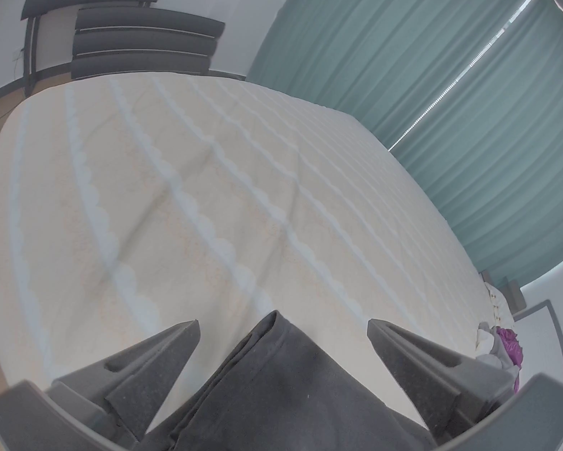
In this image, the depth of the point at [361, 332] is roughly 6.9 inches.
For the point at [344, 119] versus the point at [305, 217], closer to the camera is the point at [305, 217].
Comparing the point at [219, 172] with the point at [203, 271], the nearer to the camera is the point at [203, 271].
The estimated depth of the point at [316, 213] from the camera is 10.0 inches.
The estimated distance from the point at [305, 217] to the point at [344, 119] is 35.5 inches.
